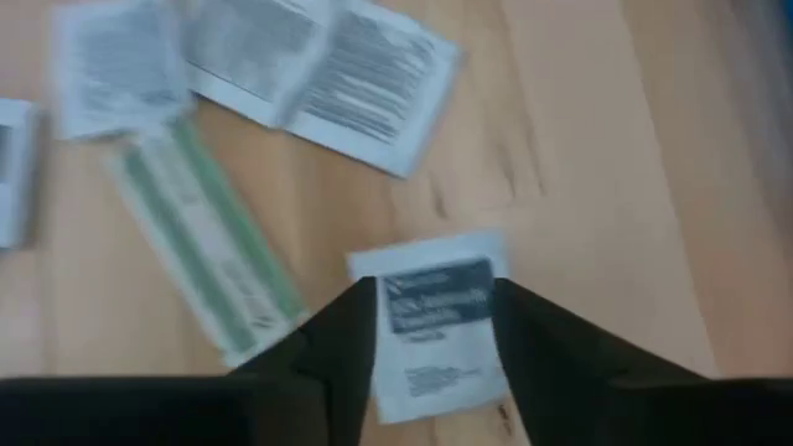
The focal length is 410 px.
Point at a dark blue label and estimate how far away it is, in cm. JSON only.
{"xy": [434, 321], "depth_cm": 14.2}
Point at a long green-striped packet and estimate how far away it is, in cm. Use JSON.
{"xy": [205, 249], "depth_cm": 14.5}
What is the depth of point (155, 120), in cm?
14.9
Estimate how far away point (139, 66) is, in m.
0.15
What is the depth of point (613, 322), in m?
0.14
